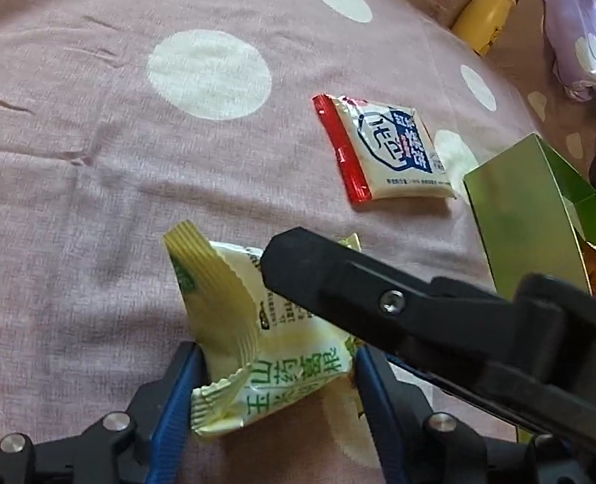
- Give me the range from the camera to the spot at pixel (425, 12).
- about 398mm
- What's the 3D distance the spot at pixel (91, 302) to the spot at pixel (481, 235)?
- about 246mm
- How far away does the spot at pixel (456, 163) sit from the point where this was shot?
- about 265mm
